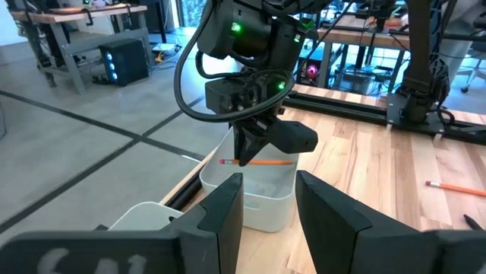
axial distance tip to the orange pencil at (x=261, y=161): 26cm.
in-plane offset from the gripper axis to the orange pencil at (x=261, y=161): 1cm to the right and 11cm down.
